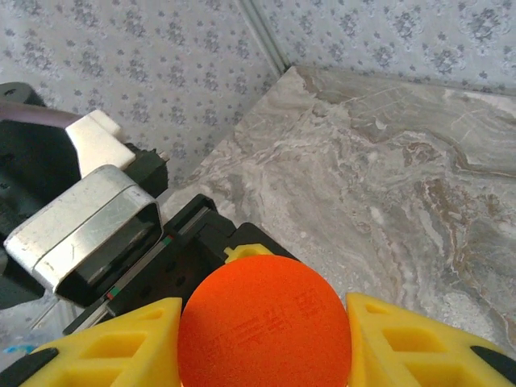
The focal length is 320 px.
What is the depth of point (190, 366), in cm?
7.9
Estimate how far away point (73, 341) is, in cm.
6.7
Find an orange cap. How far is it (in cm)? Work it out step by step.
Location: (264, 322)
Edges: (181, 321), (347, 321)
Span in the image = 347 - 181 = 166 px
Actual span ≈ 4.5 cm
Depth = focal length × actual span / span in the image = 320 × 4.5 / 166 = 8.7 cm
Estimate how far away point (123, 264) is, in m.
0.12
